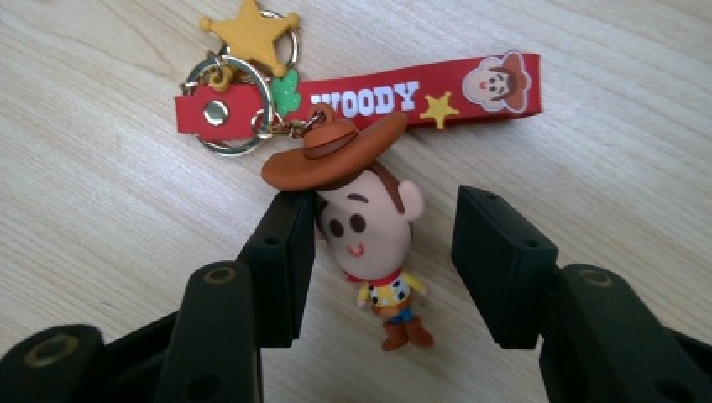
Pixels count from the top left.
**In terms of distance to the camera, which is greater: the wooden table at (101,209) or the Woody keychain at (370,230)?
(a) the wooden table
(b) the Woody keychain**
a

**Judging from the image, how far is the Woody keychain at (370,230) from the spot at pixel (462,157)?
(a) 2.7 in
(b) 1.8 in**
b

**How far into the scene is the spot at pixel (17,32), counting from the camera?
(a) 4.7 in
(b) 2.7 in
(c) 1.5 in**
a

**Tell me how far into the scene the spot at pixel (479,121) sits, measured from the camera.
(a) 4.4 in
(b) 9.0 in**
a

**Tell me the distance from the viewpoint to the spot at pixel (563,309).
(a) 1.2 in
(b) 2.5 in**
b

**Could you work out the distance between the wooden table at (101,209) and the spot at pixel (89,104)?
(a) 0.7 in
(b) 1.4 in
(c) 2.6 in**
b

